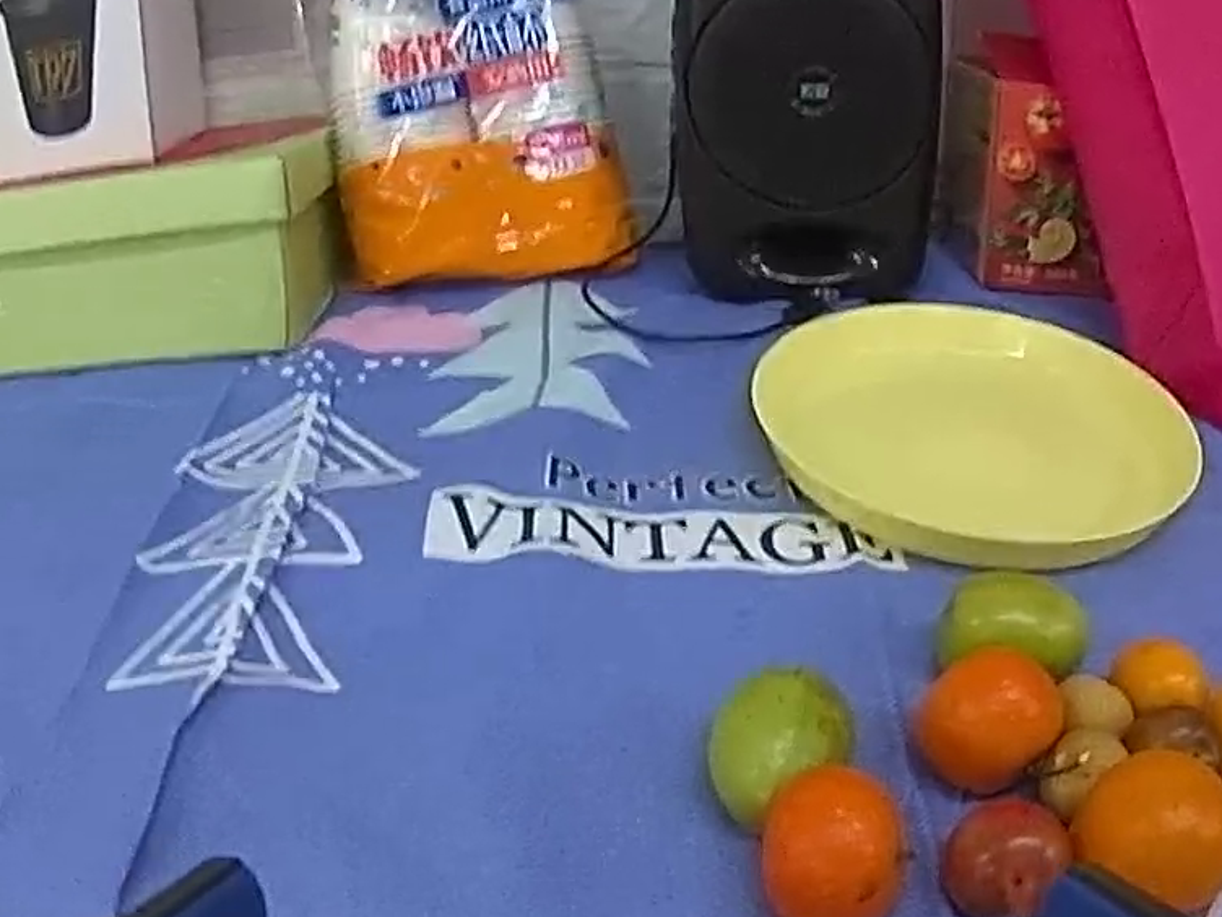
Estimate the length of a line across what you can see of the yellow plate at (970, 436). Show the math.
Real span ≈ 18.1 cm
Edge pixels: (753, 384), (1193, 487)
Span in pixels = √((1193 - 753)² + (487 - 384)²) = 452 px
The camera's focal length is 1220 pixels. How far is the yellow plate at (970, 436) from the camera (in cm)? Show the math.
Depth = focal length × real span / span in pixels = 1220 × 18.1 / 452 = 48.9 cm
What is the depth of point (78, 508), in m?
0.434
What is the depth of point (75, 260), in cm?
51.5
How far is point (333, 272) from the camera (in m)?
0.594
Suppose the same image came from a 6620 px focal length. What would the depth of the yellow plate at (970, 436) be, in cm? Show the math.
Depth = focal length × real span / span in pixels = 6620 × 18.1 / 452 = 265.1 cm
